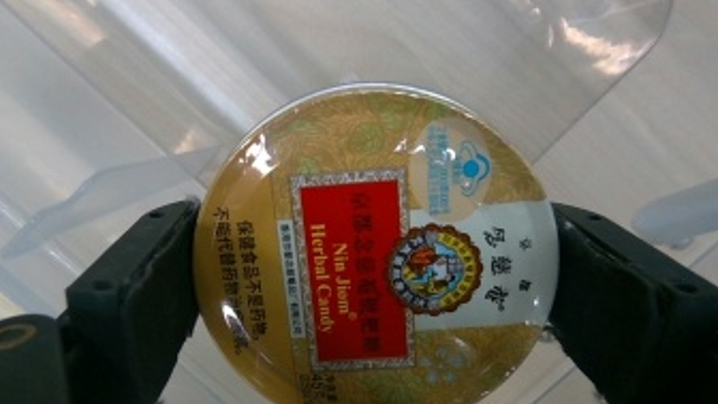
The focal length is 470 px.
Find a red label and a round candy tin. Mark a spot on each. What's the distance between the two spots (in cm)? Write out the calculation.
Red label: at (353, 210), depth: about 7.5 cm
Round candy tin: at (377, 246), depth: about 7.6 cm
Gap in the image plane: about 0.7 cm
Depth gap = 7.6 - 7.5 = 0.1 cm
Straight-line distance = sqrt(gap in the image plane^2 + depth gap^2) = sqrt(0.7^2 + 0.1^2) = 0.7 cm
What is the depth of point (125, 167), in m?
0.181
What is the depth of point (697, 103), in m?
0.172
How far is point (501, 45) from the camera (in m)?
0.169
